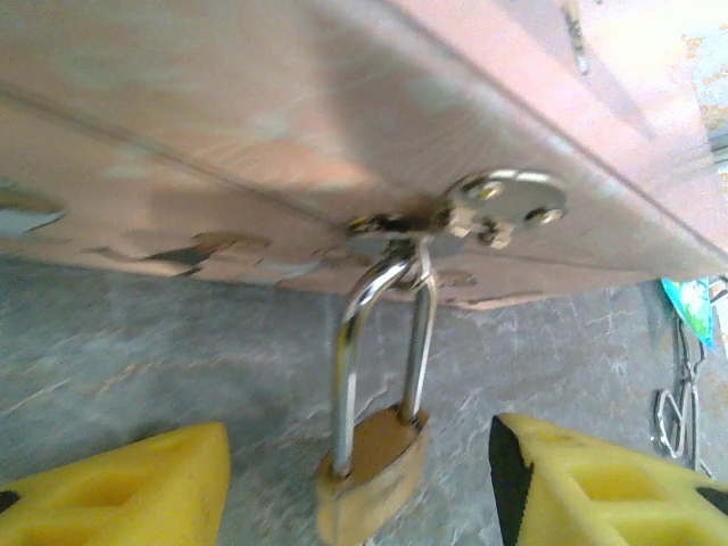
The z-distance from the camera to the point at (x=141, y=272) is 9.8cm.
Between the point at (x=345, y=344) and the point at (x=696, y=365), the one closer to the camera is the point at (x=345, y=344).
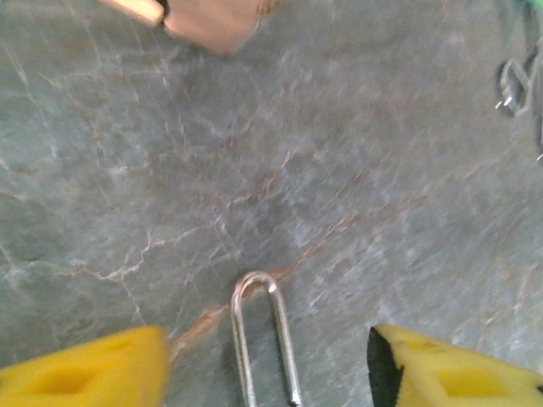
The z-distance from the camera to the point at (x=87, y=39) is 11.5cm.
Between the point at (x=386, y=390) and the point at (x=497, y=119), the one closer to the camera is the point at (x=386, y=390).
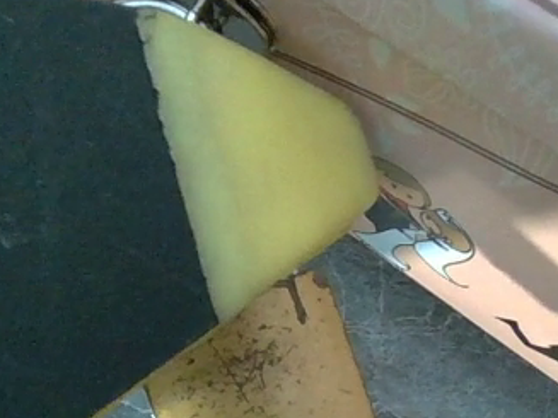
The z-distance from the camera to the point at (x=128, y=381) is 6.9cm.
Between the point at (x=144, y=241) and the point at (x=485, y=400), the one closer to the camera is the point at (x=144, y=241).
